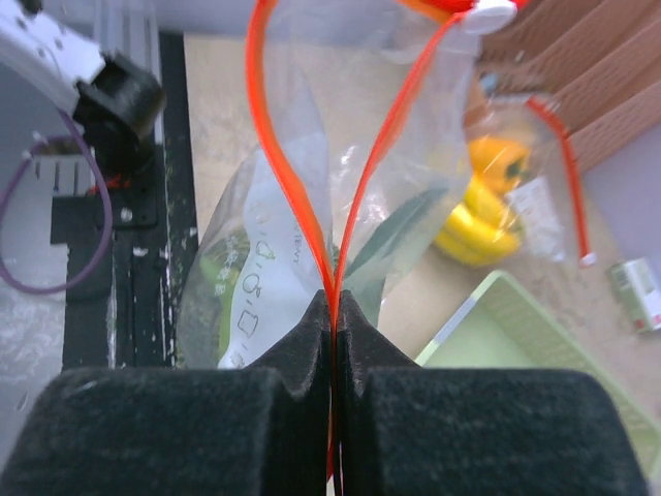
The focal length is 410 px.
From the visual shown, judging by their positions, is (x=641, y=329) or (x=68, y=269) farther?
(x=641, y=329)

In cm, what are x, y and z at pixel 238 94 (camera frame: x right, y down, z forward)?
(-15.5, -24.8, 63.0)

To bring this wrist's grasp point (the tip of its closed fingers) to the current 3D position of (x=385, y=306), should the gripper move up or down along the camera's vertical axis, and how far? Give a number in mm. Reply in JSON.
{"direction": "down", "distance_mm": 56}

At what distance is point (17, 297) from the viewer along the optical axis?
0.434 m

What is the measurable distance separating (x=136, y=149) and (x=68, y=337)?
0.723ft

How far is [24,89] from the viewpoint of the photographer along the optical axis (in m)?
0.537

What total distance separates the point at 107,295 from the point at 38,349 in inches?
3.30

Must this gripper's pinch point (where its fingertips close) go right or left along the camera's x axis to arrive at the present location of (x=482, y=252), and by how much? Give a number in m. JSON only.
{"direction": "right", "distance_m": 0.194}

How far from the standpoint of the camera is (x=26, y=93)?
0.532m

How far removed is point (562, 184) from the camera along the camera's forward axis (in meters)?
0.517

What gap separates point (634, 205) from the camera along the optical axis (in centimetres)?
69.1

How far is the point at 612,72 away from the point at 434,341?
0.539 metres

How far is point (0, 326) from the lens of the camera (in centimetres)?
42.0

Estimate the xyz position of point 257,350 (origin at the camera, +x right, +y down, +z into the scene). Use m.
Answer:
(-0.032, 0.039, 0.164)

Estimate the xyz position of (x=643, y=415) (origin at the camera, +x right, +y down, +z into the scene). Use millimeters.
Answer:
(377, 200, 493)

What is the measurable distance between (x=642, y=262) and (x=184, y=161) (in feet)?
2.436

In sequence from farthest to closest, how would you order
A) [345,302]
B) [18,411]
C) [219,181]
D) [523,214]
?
[219,181] > [523,214] > [18,411] > [345,302]

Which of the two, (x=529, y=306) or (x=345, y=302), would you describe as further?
(x=529, y=306)

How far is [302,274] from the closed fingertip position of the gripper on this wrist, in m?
0.021

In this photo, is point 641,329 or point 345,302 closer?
point 345,302

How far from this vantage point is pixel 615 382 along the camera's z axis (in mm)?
499

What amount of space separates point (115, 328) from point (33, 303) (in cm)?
8.9

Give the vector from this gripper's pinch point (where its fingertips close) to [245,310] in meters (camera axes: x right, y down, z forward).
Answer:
(-0.038, 0.008, 0.021)

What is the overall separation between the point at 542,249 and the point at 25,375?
61.8 centimetres

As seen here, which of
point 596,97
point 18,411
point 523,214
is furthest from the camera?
point 596,97

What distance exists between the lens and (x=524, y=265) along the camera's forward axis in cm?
64.2

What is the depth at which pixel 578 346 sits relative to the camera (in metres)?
0.508
